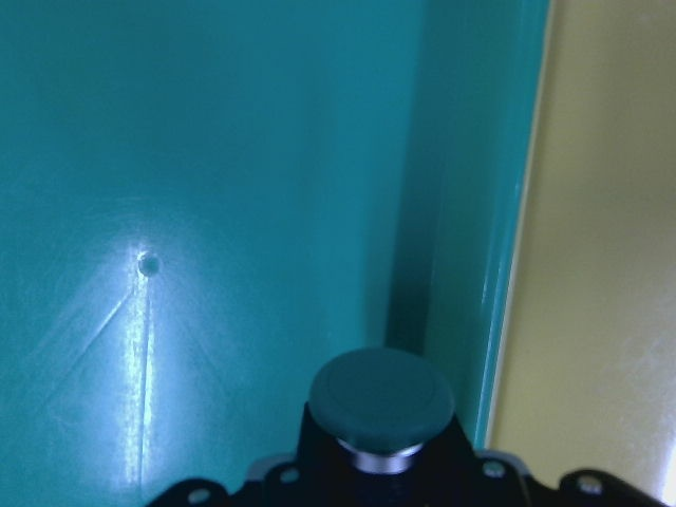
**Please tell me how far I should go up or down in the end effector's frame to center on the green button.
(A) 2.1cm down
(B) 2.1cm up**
B

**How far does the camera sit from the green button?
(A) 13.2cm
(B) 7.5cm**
A

